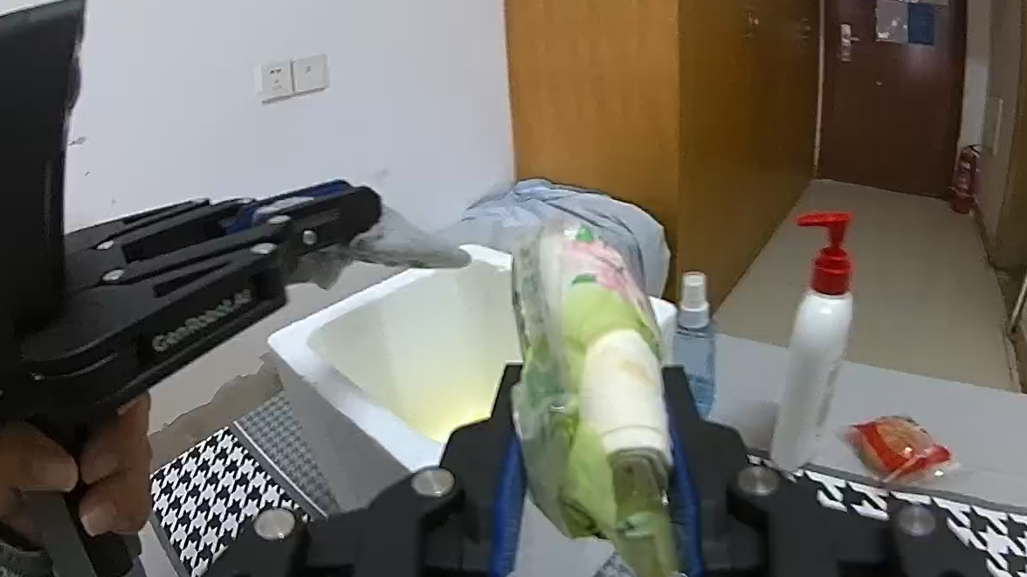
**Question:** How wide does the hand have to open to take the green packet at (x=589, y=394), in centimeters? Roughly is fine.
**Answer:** 3

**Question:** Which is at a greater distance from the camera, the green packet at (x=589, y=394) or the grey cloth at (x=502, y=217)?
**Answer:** grey cloth

